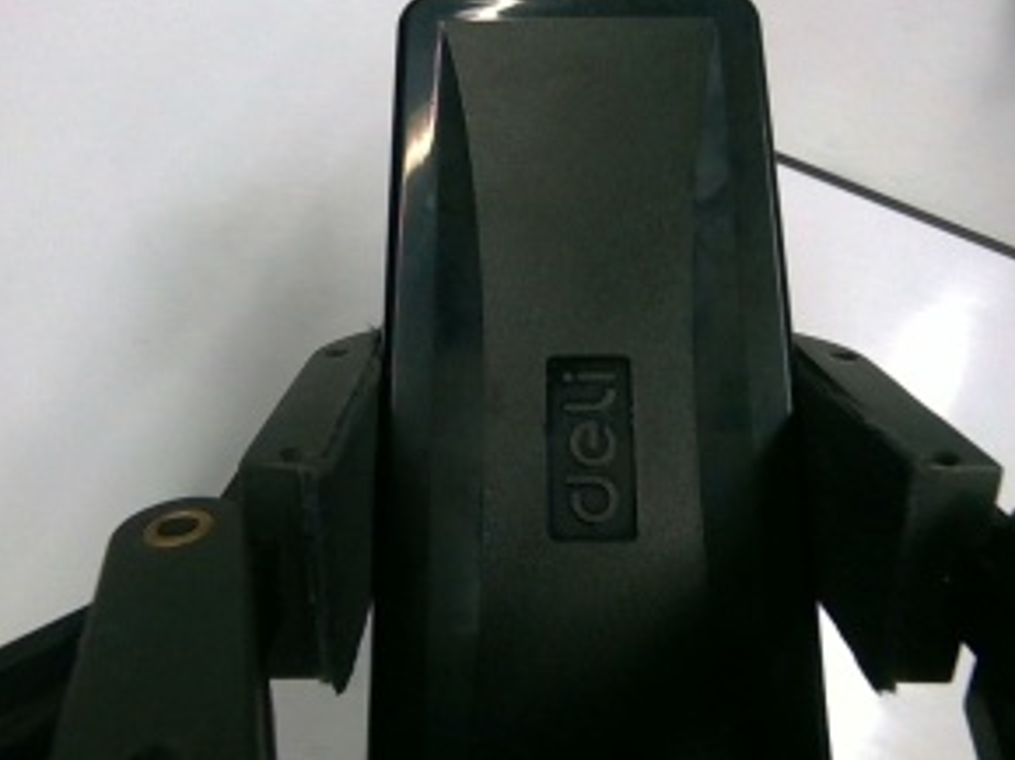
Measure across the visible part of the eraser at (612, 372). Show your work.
Physical size ≈ 4.3 cm
Edges: (388, 376), (787, 370)
Size in pixels = √((787 − 388)² + (376 − 370)²) = 399 px
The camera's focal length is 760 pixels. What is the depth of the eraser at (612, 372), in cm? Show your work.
Distance from the camera = focal length × physical size ÷ size in pixels = 760 × 4.3 ÷ 399 = 8.2 cm
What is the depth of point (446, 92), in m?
0.088
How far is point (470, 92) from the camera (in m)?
0.088
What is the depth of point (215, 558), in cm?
6.0
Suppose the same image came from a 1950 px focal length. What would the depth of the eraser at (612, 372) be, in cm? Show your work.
Distance from the camera = focal length × physical size ÷ size in pixels = 1950 × 4.3 ÷ 399 = 21.0 cm
